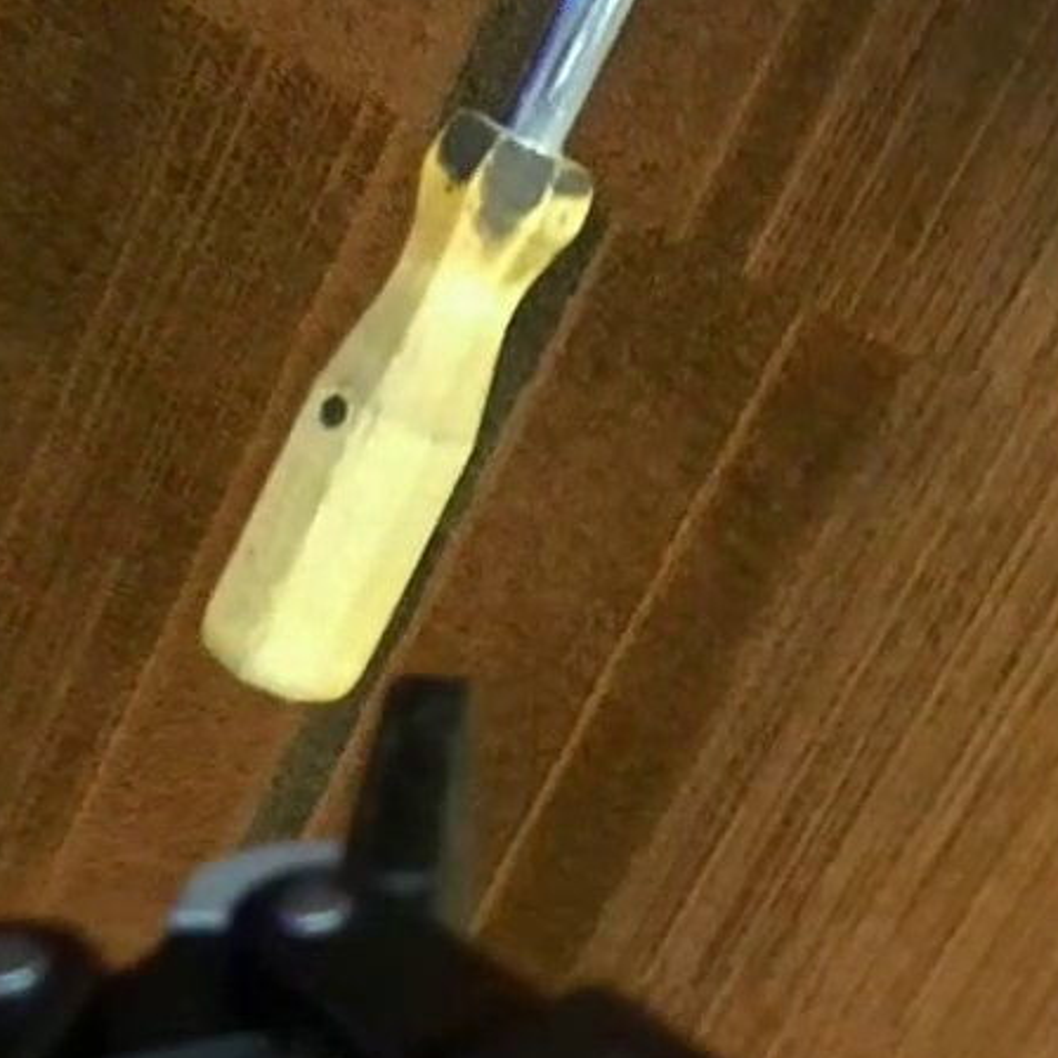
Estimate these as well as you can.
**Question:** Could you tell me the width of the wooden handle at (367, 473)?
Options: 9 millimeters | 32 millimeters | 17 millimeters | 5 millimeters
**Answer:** 32 millimeters

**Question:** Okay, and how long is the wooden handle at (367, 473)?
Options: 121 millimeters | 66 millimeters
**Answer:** 121 millimeters

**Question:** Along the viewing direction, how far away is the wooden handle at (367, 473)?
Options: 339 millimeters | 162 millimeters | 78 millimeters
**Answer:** 339 millimeters

